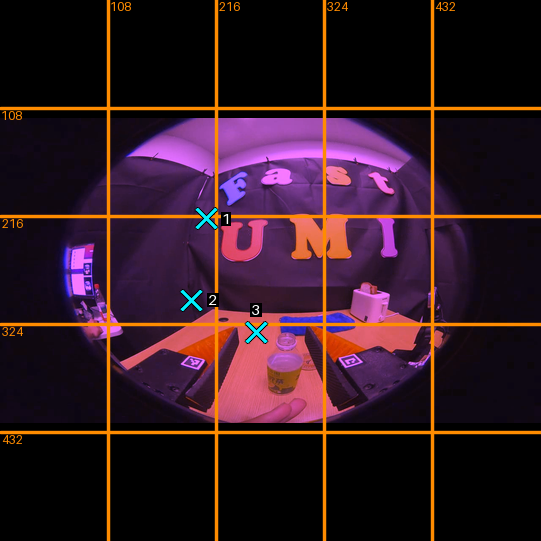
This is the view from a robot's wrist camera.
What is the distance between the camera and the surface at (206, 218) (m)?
0.732 m

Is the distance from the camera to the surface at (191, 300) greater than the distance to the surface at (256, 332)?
yes

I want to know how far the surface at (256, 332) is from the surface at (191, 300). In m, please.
0.505 m

